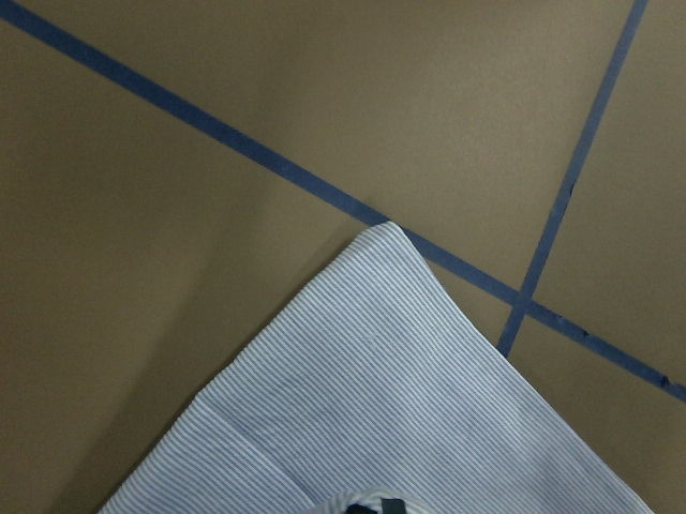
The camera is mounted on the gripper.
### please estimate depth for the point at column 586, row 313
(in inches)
About 12.6 inches.

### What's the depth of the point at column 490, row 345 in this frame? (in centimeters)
About 29.1 centimeters.

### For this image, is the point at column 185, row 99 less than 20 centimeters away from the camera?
No.

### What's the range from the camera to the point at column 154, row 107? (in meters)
About 0.249 meters.

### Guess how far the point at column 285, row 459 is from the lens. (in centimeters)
About 25.4 centimeters.

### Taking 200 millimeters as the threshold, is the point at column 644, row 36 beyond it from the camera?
Yes.

